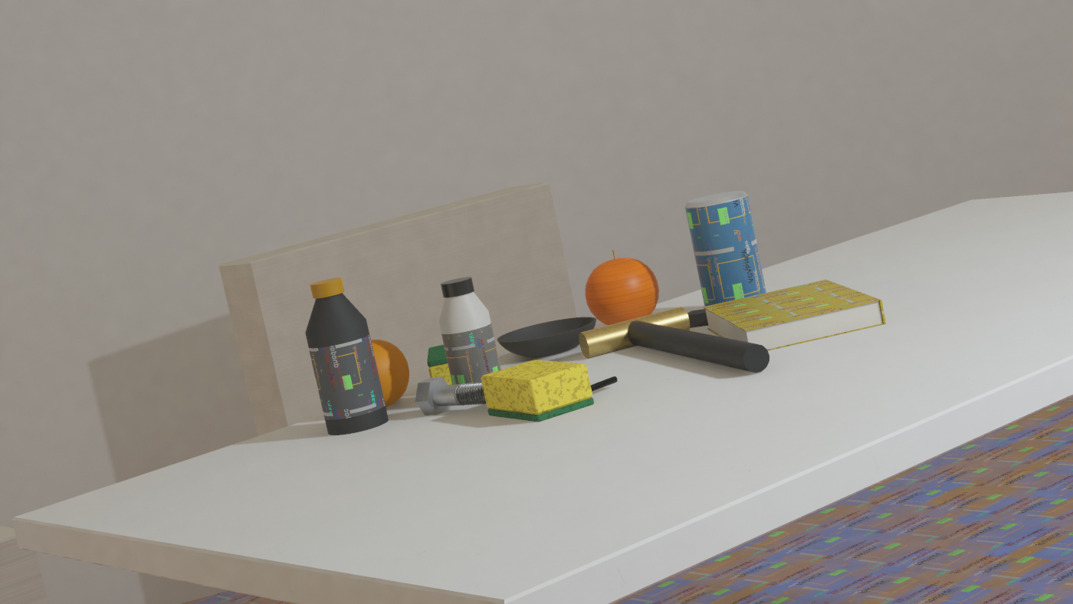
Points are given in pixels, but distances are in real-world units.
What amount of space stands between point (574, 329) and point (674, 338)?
0.247 meters

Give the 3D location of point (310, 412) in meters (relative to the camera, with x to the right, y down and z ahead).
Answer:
(-0.432, 0.212, 3.667)

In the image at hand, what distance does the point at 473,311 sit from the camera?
178.5 cm

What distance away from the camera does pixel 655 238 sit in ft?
15.775

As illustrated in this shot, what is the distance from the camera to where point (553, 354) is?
1.968 meters

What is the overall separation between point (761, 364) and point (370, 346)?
37.1 cm

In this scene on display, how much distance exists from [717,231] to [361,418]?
0.439 meters

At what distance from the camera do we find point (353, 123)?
4576 millimetres

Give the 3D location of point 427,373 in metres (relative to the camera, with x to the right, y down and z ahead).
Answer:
(-0.219, 0.143, 3.834)

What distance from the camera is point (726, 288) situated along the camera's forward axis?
6.473 ft

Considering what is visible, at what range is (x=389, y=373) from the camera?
1.837 m

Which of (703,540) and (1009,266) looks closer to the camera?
(703,540)

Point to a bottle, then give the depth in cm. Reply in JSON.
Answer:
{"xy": [343, 362], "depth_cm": 175.7}

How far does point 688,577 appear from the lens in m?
3.897

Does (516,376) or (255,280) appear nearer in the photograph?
(516,376)

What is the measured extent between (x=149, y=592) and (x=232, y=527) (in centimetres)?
316.1

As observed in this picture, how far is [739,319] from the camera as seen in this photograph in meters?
1.804

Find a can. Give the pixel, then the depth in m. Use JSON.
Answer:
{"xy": [725, 247], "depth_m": 1.966}

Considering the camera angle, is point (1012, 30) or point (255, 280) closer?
point (255, 280)
